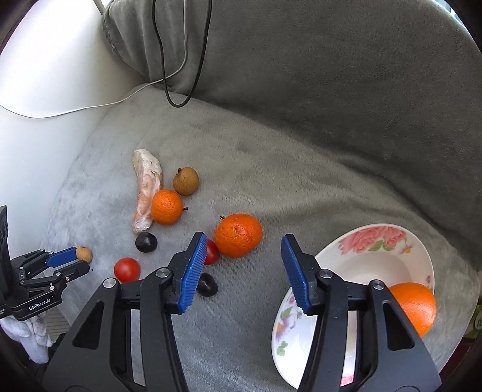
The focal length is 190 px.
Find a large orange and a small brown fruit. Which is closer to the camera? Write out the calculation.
Large orange: at (238, 233), depth: about 13.9 cm
Small brown fruit: at (186, 180), depth: about 18.0 cm
Comparison: 13.9 < 18.0
Closer: large orange
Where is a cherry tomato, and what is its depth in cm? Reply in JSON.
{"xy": [126, 268], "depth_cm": 15.8}
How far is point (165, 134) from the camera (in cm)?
22.9
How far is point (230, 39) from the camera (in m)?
0.139
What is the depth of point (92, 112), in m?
0.254
